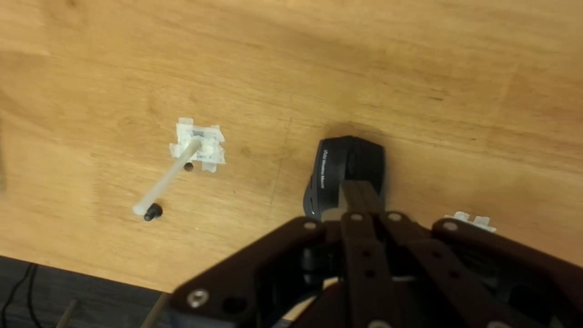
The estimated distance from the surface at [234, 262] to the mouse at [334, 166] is 6 in.
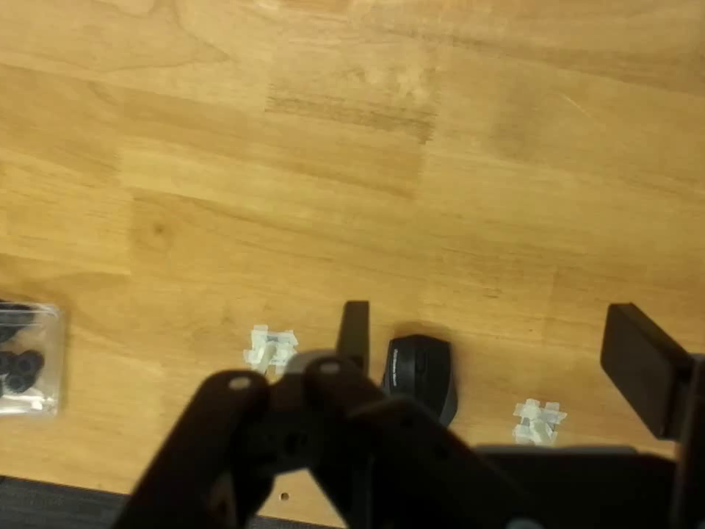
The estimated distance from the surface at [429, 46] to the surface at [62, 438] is 19 in.
